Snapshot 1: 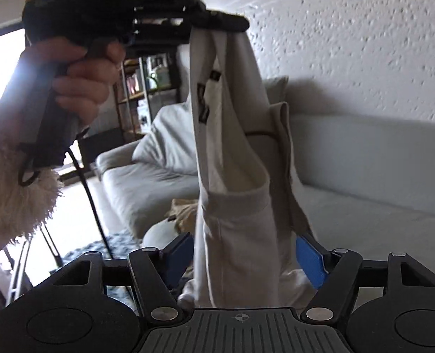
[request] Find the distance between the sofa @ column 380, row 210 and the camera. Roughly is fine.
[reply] The depth is 708 mm.
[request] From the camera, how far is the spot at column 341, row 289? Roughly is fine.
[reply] The depth is 64 mm.
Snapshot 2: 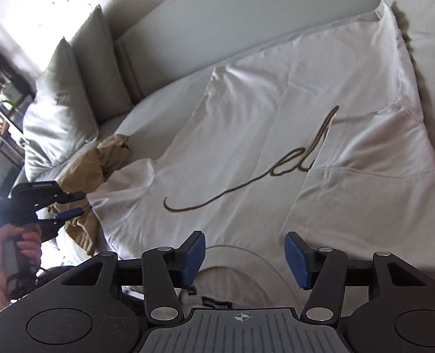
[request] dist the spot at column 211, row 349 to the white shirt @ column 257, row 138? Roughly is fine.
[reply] ~302 mm
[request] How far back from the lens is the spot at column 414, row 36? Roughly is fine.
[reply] Looks like 255 mm.
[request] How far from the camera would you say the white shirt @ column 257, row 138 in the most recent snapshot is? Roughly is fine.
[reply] It's about 332 mm away.
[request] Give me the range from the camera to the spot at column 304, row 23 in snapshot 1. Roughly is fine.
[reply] The spot at column 304, row 23 in snapshot 1 sits about 931 mm away.
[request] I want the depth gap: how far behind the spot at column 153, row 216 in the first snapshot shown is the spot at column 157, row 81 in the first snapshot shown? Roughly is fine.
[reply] The spot at column 157, row 81 in the first snapshot shown is 1194 mm farther back.
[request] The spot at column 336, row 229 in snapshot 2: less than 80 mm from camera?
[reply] no
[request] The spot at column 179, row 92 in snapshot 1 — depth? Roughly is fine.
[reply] Estimated at 2168 mm.
